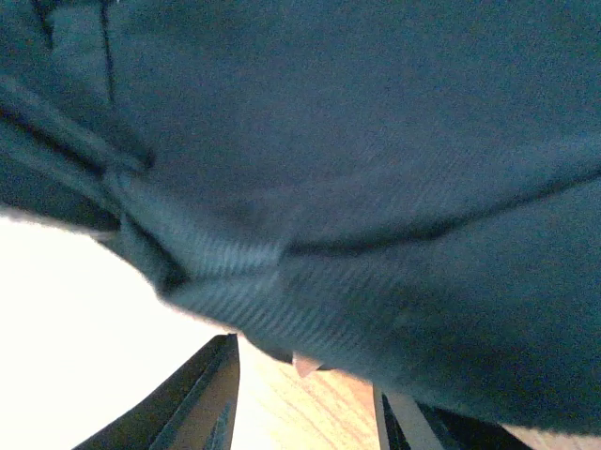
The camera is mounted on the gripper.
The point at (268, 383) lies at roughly seventeen centimetres from the camera.
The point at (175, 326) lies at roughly eighteen centimetres from the camera.
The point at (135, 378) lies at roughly eighteen centimetres from the camera.
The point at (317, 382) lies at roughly seventeen centimetres from the camera.
